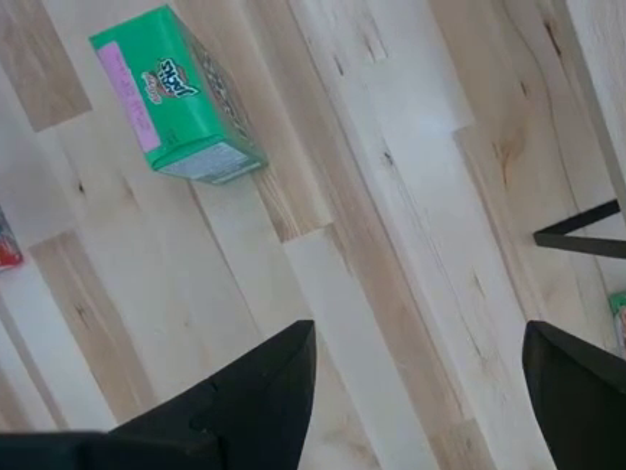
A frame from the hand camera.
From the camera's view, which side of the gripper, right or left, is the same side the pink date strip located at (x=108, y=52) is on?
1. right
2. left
2.

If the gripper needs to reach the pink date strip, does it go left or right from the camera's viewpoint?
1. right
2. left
2.

